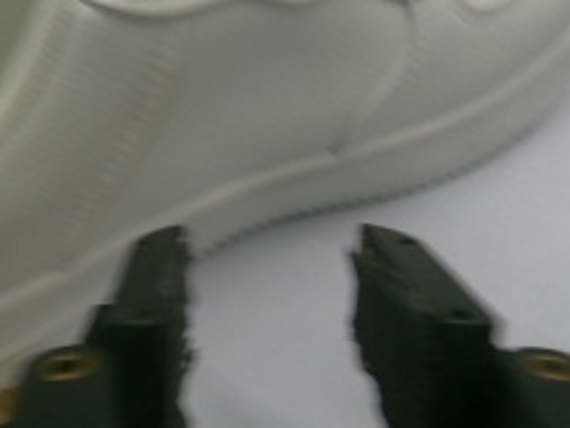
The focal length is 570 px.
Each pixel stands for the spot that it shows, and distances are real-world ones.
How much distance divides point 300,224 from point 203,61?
0.263ft

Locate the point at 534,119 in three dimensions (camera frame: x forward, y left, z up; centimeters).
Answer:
(21.3, -8.7, 3.3)

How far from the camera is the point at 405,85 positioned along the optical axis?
0.164 metres

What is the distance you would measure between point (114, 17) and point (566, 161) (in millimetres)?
162

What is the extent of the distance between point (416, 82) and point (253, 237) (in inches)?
2.70

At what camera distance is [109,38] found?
0.108 metres

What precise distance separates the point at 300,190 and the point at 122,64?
0.253ft

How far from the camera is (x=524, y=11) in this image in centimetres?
17.6

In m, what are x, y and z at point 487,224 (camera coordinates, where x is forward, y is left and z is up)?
(0.190, -0.064, -0.004)

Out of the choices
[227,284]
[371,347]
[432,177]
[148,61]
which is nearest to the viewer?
[371,347]

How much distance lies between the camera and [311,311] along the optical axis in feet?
0.561

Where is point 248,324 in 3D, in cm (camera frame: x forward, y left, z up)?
(16.8, 1.1, -3.3)

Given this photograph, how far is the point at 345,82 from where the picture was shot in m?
0.153

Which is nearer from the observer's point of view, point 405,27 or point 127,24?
point 127,24

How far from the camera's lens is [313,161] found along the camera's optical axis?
0.167 m

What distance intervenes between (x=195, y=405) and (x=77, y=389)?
3.80 inches

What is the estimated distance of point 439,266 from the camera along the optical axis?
9.0 cm

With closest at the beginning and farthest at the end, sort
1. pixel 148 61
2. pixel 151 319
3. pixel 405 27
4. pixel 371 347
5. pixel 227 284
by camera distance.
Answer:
pixel 151 319
pixel 371 347
pixel 148 61
pixel 405 27
pixel 227 284

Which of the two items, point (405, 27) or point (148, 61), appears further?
point (405, 27)

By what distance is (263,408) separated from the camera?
0.152m

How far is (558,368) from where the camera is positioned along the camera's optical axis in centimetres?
7.2

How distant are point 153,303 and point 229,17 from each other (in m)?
0.070

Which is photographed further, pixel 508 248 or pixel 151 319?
pixel 508 248
